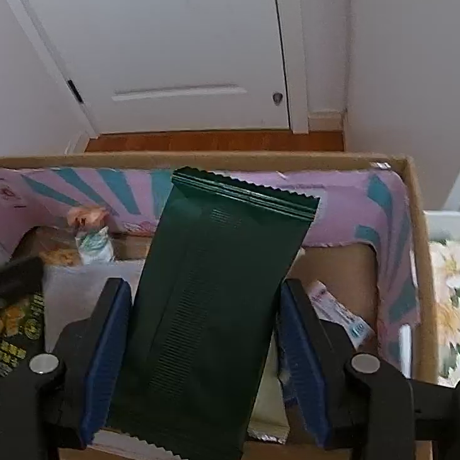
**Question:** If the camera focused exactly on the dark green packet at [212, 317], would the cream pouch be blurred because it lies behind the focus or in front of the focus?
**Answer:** Behind the focus.

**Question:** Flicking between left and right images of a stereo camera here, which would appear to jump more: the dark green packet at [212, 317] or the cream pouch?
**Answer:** The dark green packet.

